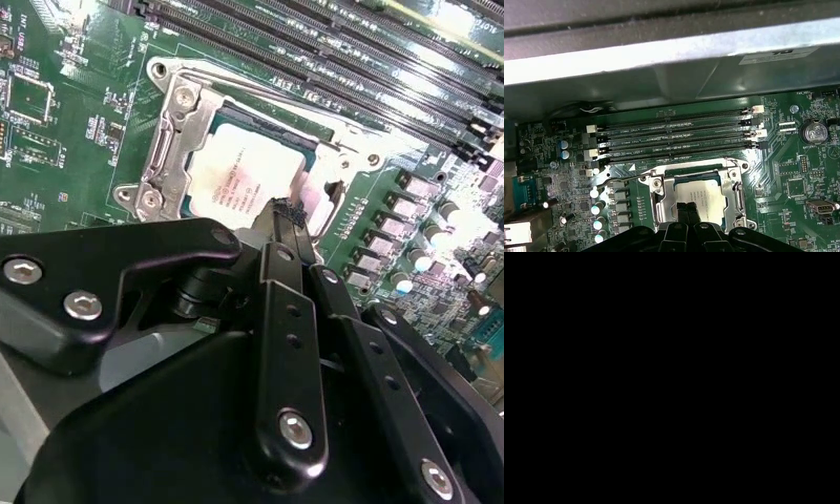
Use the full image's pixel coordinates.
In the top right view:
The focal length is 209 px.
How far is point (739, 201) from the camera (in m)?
0.185
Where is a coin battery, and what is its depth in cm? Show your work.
Pixel: (814, 131)
Edge pixels: (814, 120), (814, 144)
Apparent size = 144 - 120 = 24 px
True size ~ 2.1 cm
Depth = focal length * true size / apparent size = 209 * 2.1 / 24 = 18.3 cm
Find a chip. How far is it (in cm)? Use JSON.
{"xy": [707, 193], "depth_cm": 18.4}
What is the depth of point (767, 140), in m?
0.192
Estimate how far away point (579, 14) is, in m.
0.043
